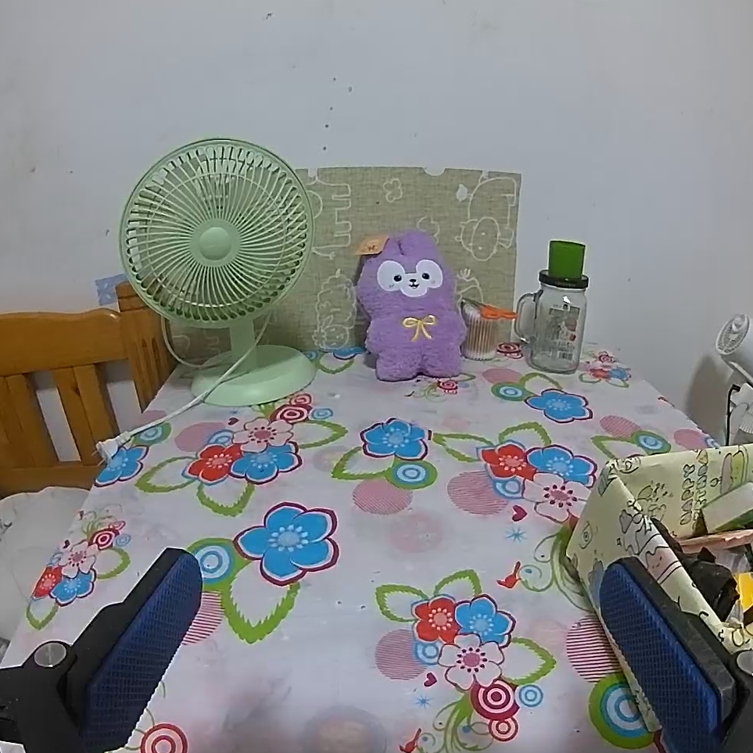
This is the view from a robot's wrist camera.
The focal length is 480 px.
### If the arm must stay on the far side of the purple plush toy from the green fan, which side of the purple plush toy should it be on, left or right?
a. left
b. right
b

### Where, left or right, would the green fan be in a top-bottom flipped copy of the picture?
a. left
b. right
a

